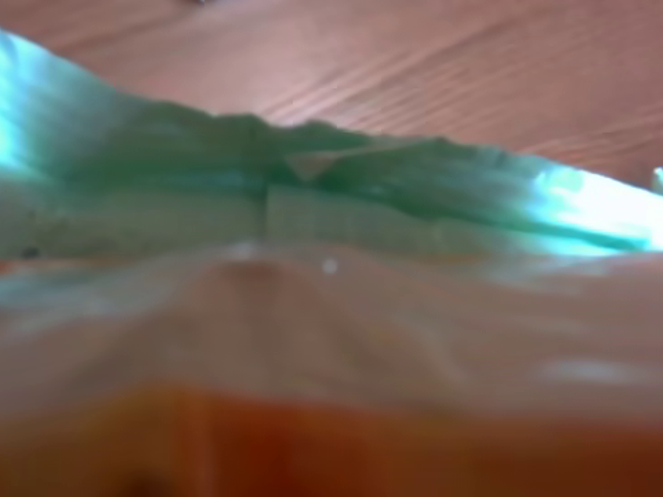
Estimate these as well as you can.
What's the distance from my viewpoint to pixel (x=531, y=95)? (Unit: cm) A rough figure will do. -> 44 cm
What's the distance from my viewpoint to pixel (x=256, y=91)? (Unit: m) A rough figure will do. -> 0.39 m
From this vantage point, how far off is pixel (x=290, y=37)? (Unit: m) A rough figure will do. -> 0.40 m
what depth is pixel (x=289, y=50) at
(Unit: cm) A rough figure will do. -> 40 cm
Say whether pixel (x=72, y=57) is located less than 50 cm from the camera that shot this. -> yes
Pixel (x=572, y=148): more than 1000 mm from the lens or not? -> no
